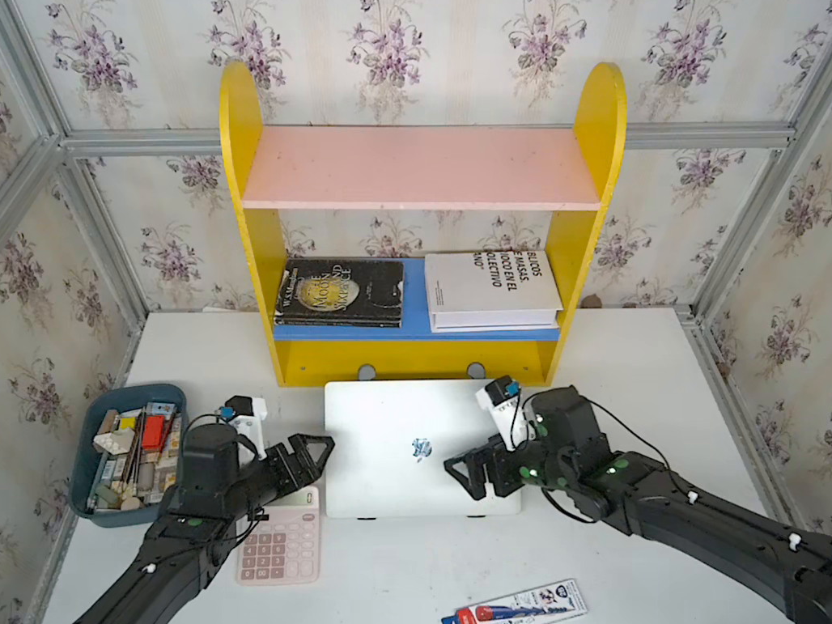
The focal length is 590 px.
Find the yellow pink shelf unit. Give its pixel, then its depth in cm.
(395, 250), 117.5 cm
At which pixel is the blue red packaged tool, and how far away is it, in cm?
(532, 608), 83.6 cm
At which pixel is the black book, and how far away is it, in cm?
(314, 291), 104.2 cm
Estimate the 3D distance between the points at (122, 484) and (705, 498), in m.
0.829
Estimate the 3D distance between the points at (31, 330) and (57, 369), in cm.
8.4
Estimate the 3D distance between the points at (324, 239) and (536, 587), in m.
0.729
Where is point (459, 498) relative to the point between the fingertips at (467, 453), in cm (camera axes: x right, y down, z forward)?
-0.9, 7.1, 3.1
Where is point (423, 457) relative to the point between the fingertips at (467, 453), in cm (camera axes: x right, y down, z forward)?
-6.1, 1.6, 6.2
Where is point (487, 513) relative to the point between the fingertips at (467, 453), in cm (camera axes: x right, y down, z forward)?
4.1, 10.6, 7.8
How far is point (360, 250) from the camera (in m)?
1.173
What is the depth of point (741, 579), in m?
0.515
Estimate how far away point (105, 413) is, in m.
1.014
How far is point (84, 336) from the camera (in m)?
1.079
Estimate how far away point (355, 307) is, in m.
1.013
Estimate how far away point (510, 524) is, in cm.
93.1
